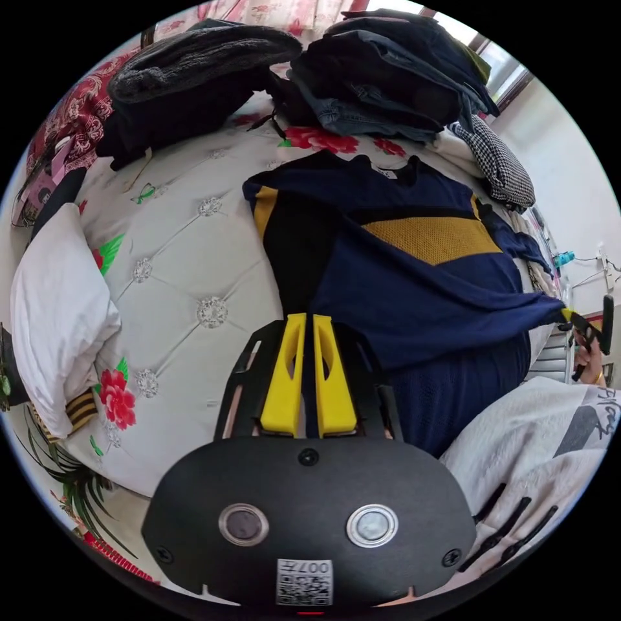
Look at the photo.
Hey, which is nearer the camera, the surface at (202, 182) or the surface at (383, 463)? the surface at (383, 463)
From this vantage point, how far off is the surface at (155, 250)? 16.0cm
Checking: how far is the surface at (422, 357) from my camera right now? 17.1cm
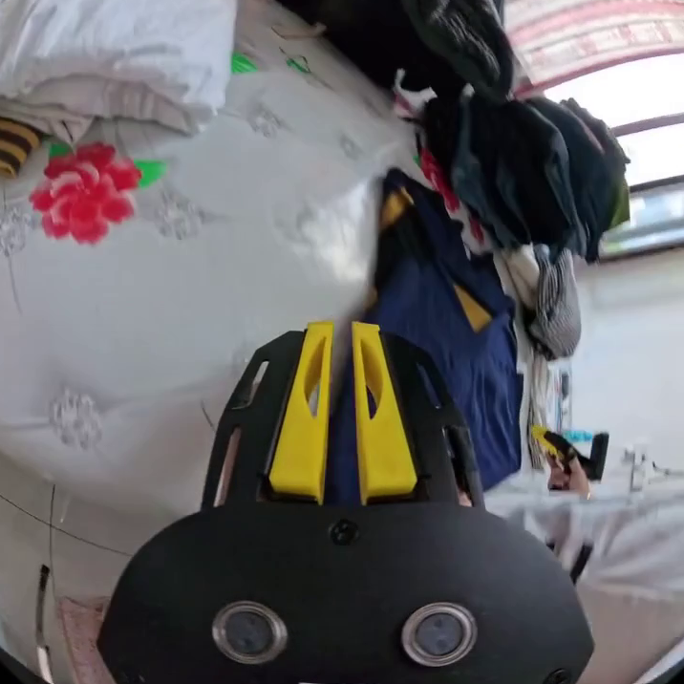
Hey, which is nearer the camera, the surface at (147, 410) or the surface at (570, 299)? the surface at (147, 410)
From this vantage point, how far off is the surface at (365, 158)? 27.5cm
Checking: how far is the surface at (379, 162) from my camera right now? 29.4cm
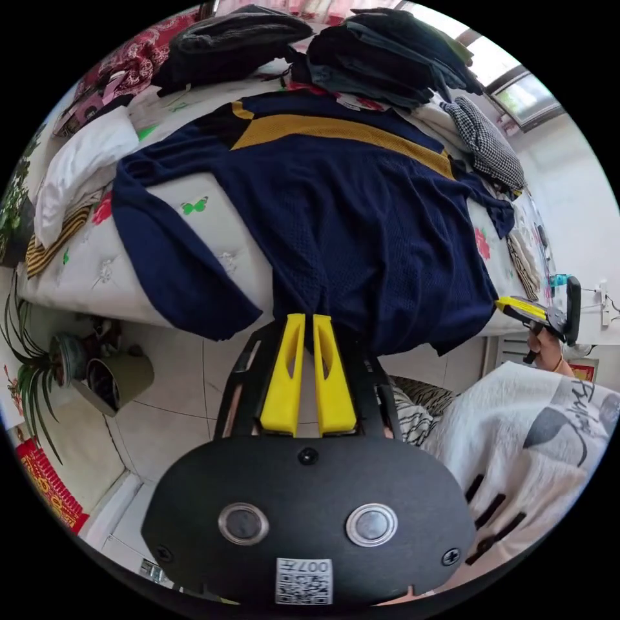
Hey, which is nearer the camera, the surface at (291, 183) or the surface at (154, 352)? the surface at (291, 183)
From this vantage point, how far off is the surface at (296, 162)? 18.8cm
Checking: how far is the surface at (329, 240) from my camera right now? 19.3cm
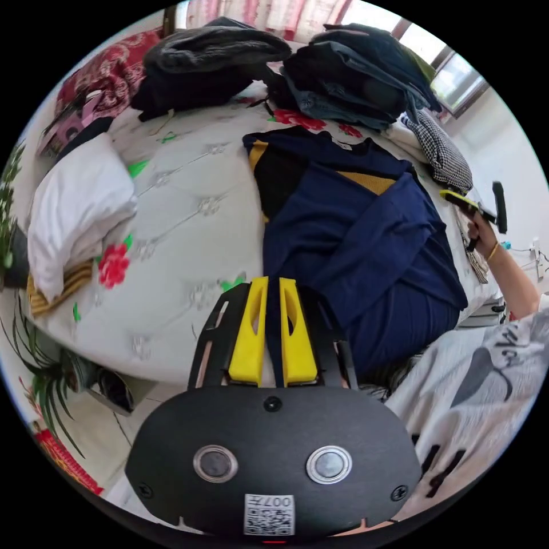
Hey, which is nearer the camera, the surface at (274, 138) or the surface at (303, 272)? the surface at (303, 272)
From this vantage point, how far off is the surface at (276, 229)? 20.0cm
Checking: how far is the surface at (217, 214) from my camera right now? 20.3cm
